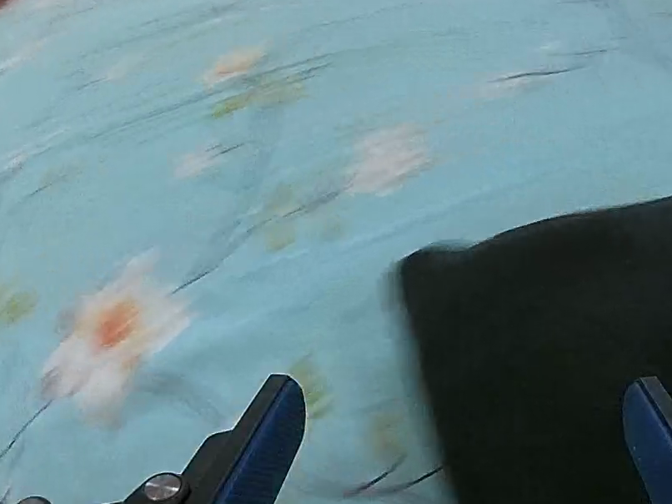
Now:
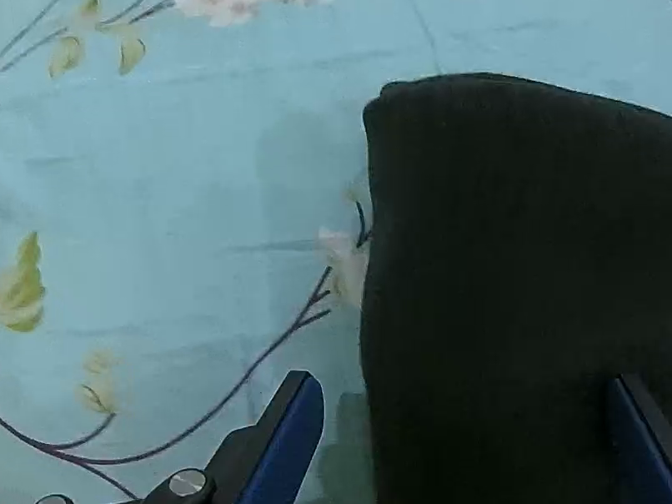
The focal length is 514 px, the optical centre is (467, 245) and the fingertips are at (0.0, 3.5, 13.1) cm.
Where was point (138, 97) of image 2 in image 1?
[350, 255]
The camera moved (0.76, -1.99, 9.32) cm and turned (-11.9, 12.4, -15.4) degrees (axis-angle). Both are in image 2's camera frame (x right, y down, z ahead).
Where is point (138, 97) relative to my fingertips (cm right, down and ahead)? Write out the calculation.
Same point in image 1: (350, 255)
Lens distortion: too large to triangulate
Estimated depth: about 15.2 cm
Right of the camera: about -11.9 cm
Down from the camera: about -5.4 cm
From the fingertips = (right, down, depth) - fingertips = (-11.9, -5.4, 15.2) - (0.0, 3.5, 13.1) = (-11.9, -8.9, 2.1) cm
Is that point where the fingertips would close? no
